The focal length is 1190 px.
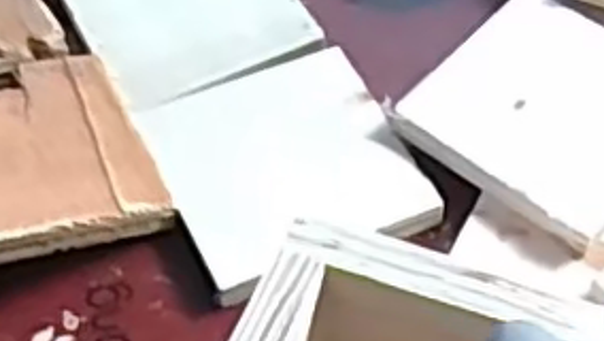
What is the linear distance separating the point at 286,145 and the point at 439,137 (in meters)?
0.058

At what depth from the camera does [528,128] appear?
0.451 meters

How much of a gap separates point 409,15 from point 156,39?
10.8 centimetres

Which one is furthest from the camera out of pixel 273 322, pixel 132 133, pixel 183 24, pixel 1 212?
pixel 183 24

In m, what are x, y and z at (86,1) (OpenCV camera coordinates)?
(-0.093, -0.072, 0.517)

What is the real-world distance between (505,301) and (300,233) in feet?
0.198

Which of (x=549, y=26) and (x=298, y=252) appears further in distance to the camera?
(x=549, y=26)

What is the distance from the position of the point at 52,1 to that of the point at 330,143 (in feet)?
0.478

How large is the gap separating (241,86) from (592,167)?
140 millimetres

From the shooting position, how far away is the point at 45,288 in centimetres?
43.4

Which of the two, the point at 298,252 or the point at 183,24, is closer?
the point at 298,252

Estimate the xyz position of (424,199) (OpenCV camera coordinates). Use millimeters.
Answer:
(45, 11, 443)

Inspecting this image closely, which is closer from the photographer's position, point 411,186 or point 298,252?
point 298,252

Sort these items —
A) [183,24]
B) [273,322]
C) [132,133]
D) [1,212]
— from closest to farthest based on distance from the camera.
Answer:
1. [273,322]
2. [1,212]
3. [132,133]
4. [183,24]

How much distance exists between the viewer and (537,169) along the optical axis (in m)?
0.439

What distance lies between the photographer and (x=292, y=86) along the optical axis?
47.5 centimetres

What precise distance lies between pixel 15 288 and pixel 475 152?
0.175 m

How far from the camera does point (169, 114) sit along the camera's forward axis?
46.9 cm

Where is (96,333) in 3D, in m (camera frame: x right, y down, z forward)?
(-0.073, 0.058, 0.425)

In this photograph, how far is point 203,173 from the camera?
0.451 m

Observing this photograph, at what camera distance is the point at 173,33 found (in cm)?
50.0

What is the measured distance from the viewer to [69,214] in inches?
16.62

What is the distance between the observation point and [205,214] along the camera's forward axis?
17.39 inches
